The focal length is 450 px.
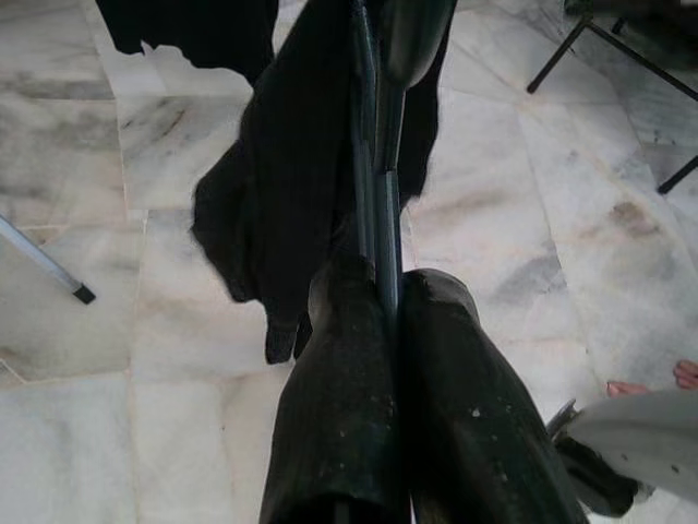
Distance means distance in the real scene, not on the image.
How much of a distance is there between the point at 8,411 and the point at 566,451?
0.862m

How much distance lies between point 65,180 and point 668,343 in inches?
52.33

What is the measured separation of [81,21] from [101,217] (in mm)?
629

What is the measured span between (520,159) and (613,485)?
0.851 meters

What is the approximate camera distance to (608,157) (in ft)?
3.722

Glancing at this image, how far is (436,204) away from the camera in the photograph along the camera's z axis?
101.9 centimetres

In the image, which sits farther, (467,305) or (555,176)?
(555,176)

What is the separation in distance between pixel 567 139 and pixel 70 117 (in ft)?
4.019

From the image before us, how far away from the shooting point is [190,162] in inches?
38.85

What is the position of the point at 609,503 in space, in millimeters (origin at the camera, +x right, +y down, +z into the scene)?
(245, 231, 420)

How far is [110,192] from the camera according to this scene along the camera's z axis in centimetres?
93.6

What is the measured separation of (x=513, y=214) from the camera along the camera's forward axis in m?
1.030

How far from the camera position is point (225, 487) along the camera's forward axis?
73.8 centimetres

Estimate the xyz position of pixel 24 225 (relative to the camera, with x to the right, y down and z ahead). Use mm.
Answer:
(-668, -76, 887)

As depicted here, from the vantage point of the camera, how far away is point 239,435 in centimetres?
77.2

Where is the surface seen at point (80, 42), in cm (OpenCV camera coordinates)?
(-70.1, -56.6, 112.0)

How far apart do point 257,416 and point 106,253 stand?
0.447 m

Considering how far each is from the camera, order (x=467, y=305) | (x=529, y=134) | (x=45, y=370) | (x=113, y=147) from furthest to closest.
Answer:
(x=529, y=134) > (x=113, y=147) > (x=45, y=370) > (x=467, y=305)

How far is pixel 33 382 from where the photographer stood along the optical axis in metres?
0.768

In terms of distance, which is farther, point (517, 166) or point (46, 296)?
point (517, 166)

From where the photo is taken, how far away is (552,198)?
3.482 feet

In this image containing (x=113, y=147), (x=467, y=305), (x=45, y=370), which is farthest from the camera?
(x=113, y=147)

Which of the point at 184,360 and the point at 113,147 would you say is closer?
the point at 184,360
